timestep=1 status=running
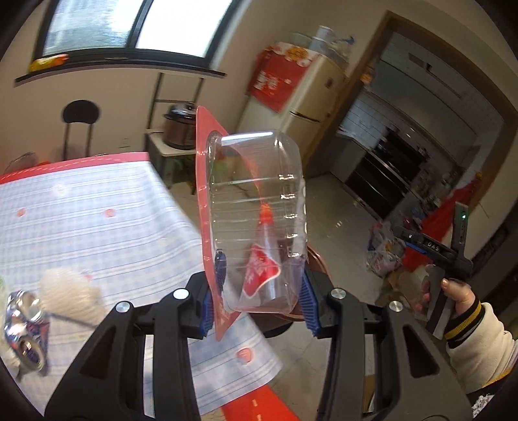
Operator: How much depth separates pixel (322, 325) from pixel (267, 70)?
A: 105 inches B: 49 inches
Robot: B: 49 inches
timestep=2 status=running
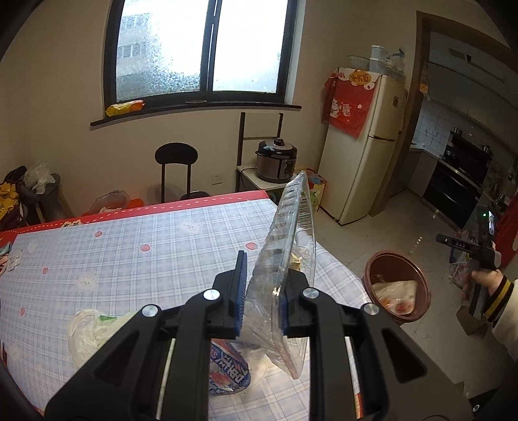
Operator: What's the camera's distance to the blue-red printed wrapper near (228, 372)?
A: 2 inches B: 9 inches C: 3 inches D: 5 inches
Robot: B: 9 inches
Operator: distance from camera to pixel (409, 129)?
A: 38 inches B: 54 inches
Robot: B: 54 inches
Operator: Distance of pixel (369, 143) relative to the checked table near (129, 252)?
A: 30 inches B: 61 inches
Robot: B: 61 inches
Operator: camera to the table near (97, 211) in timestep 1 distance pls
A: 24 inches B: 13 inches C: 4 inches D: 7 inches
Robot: B: 13 inches
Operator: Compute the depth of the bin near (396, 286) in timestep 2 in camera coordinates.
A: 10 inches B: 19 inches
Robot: B: 19 inches
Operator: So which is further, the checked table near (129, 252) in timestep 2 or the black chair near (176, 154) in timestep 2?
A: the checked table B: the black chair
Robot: B: the black chair
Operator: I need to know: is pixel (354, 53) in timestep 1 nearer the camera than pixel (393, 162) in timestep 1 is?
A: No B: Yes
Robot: B: Yes
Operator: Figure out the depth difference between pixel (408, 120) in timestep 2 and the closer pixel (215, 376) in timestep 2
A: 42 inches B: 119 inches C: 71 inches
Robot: A: 42 inches
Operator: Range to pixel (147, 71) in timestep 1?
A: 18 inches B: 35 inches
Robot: B: 35 inches
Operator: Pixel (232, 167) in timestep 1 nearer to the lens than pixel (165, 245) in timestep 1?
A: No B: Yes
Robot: B: Yes
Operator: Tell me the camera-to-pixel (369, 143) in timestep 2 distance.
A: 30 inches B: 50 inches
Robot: B: 50 inches
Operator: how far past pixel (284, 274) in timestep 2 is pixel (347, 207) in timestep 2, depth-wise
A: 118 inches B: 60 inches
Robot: B: 60 inches
